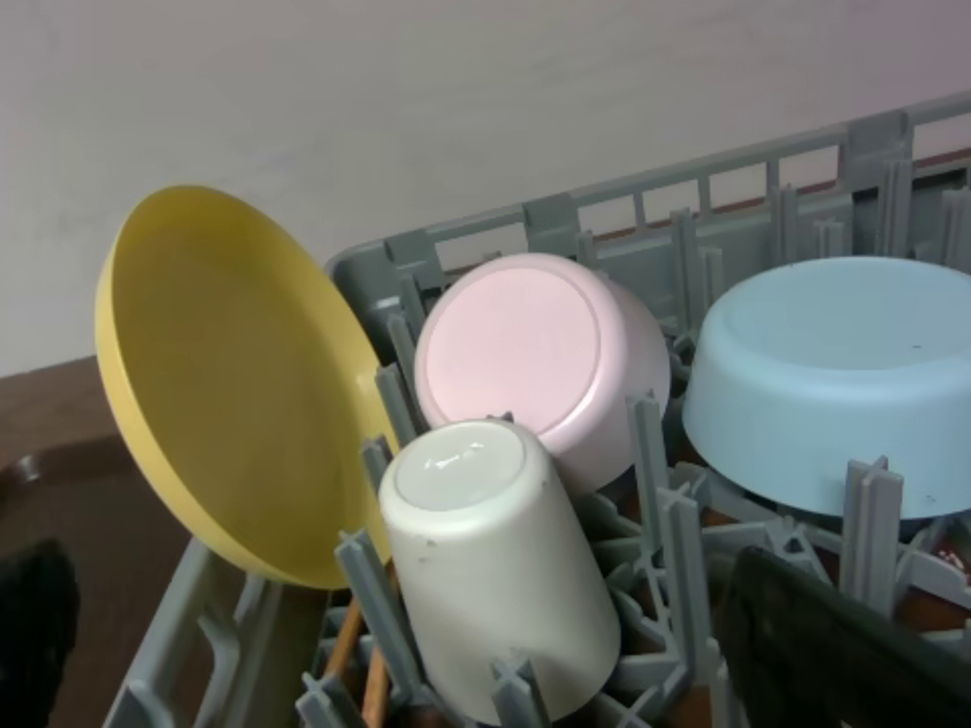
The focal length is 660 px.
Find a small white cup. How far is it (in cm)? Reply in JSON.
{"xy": [494, 563], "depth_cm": 19.3}
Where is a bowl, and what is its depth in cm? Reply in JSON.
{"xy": [864, 362], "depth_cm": 21.6}
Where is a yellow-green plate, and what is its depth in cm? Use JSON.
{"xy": [233, 350], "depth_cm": 29.3}
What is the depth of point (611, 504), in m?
0.293
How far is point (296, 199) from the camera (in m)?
0.608
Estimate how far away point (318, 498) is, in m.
0.291
